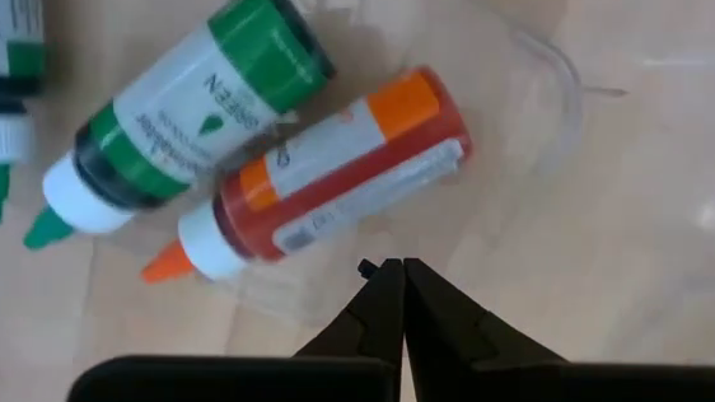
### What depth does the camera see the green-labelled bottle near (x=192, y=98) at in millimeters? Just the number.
119

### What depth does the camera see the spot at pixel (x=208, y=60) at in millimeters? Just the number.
116

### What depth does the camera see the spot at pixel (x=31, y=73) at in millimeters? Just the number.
126

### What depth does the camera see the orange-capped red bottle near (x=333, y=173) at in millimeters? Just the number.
125

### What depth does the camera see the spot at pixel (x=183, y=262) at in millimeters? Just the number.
144

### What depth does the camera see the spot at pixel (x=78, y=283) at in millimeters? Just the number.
175

